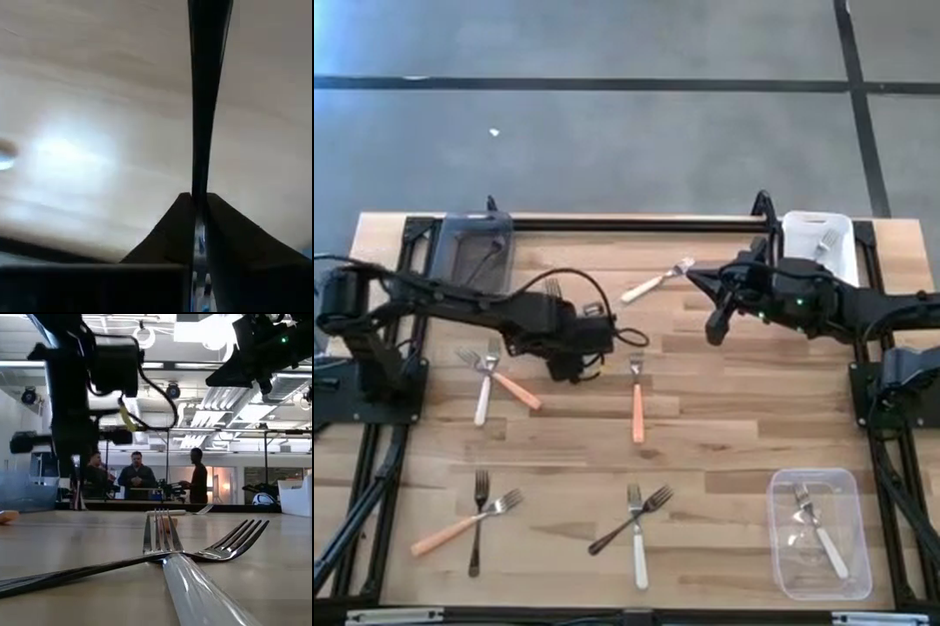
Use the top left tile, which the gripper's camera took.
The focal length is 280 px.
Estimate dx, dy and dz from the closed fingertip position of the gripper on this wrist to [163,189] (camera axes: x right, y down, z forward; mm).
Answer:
(-11, 5, 101)

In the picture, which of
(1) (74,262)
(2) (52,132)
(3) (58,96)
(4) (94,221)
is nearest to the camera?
(3) (58,96)

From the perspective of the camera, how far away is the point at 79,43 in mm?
129

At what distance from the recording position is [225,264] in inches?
2.72

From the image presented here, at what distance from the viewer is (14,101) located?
16.5 centimetres

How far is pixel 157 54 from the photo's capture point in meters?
0.13

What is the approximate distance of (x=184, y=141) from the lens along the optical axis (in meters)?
0.17

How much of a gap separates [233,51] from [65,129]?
110 millimetres

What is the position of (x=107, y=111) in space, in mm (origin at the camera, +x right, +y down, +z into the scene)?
(-27, -25, 159)

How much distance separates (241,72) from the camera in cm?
12.5

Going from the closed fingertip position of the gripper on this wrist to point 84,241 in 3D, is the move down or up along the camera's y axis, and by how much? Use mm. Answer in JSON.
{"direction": "down", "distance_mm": 75}

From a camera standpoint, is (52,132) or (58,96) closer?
(58,96)

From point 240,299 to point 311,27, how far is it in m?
0.10

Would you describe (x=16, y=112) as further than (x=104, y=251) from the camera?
No

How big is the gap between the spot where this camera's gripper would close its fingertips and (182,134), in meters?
0.06

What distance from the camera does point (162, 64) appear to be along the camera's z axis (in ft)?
0.42

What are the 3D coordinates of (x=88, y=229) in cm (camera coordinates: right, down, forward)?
(-6.8, 7.6, 29.1)

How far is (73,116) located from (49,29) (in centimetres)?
5.2

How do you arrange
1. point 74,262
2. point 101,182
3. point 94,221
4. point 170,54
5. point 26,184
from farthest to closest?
point 74,262 > point 94,221 > point 26,184 > point 101,182 > point 170,54

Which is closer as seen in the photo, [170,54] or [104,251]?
[170,54]

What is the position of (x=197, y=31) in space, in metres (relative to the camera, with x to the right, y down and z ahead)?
(0.012, -0.036, 0.081)

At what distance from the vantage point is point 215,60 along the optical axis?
85 millimetres

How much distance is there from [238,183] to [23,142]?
0.489ft

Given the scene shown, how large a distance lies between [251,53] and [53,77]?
0.10m

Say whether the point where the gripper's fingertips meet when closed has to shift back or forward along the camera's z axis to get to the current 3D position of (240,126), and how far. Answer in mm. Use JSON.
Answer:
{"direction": "forward", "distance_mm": 40}

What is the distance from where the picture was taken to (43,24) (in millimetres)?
125

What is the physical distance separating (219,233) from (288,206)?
0.15 metres
